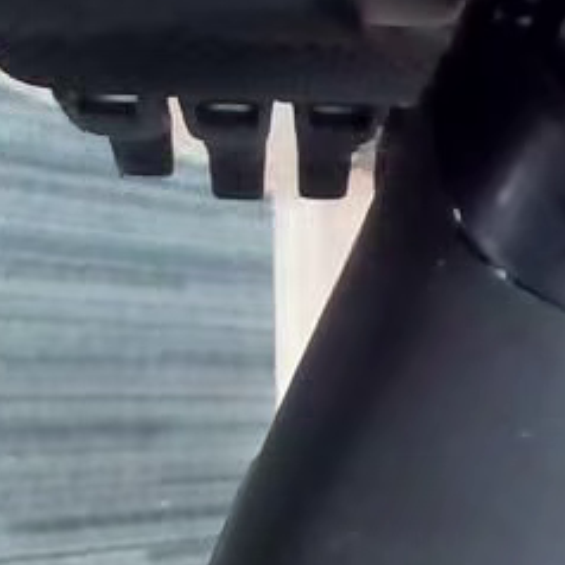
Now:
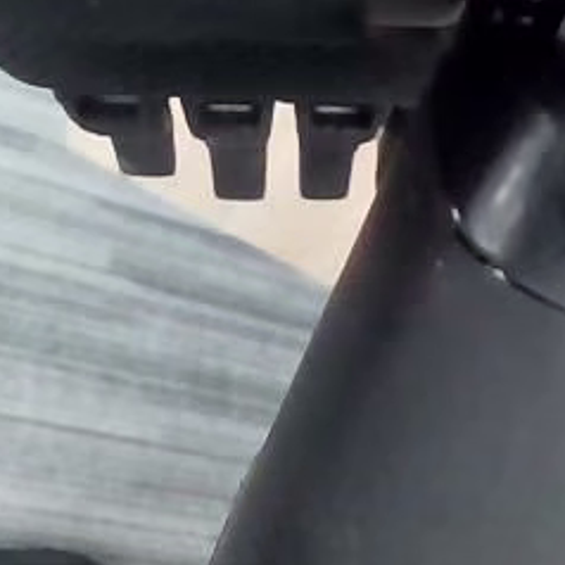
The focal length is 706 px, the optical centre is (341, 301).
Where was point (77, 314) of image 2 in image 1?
out of view
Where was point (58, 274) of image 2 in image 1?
out of view
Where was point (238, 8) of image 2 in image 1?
on the gripper
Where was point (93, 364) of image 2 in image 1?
out of view
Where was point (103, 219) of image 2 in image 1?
out of view
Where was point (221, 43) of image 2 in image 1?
on the gripper
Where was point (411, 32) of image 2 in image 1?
on the gripper
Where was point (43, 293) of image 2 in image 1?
out of view
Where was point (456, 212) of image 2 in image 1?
on the gripper
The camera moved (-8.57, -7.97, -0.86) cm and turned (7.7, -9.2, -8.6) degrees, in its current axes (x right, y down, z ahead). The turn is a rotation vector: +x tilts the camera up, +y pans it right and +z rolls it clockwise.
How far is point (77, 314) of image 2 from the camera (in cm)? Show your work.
Same point in image 1: out of view, so can't triangulate
Depth ≈ 59.8 cm
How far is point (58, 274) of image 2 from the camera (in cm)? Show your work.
Same point in image 1: out of view, so can't triangulate
Depth ≈ 60.1 cm
